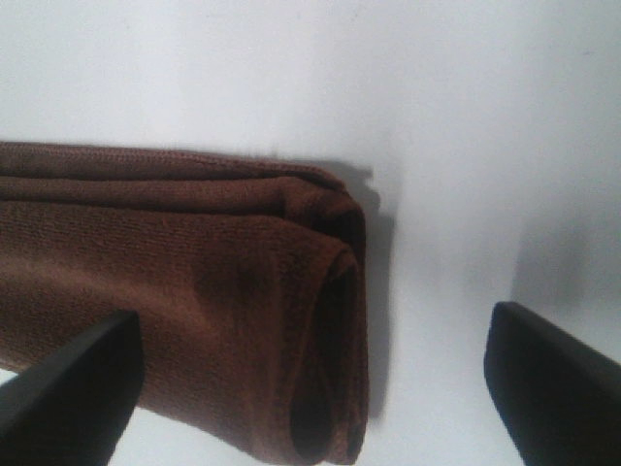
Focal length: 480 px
Input: Sideways, where's the towel at (149, 225) compared to the fingertips? Say it as you would aloud.
Output: left five centimetres
Input: Give the up/down error between the gripper's forward axis and the towel at (149, 225), measured in the wrist camera view. Say it as you would aloud.
Output: up one centimetre
Input: Where along the depth axis is the towel at (149, 225), counting from the camera? Say it as you would aloud.
Output: seventeen centimetres
